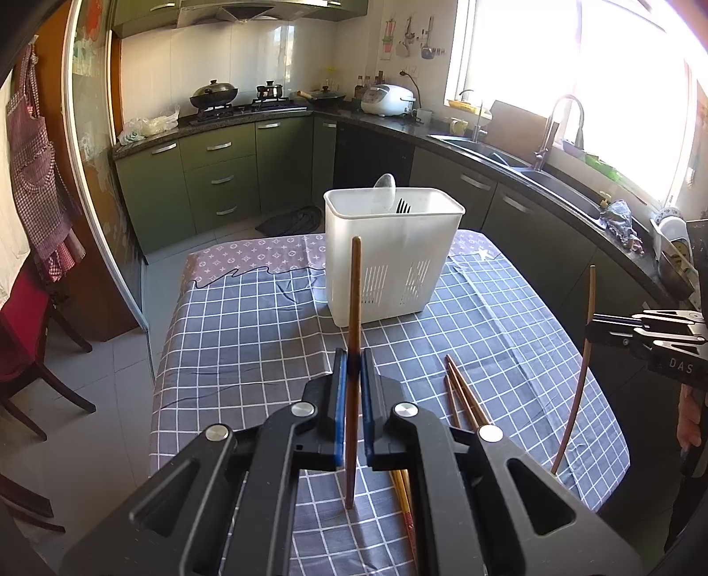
front-most of the sink @ (531, 164), the dark brown chopstick @ (354, 301) - the dark brown chopstick
the white slotted utensil holder @ (390, 253) camera depth - 26.9 centimetres
Distance (the white slotted utensil holder @ (390, 253), the dark brown chopstick @ (354, 301)) - 16.1 centimetres
pixel (378, 243) range from camera - 25.7 centimetres
extra depth of pixel (406, 116) over pixel (283, 316) - 108.1 centimetres
distance from the sink @ (531, 164) to pixel (378, 243) - 122.0 centimetres
pixel (406, 116) → pixel (512, 103) length - 66.8 centimetres
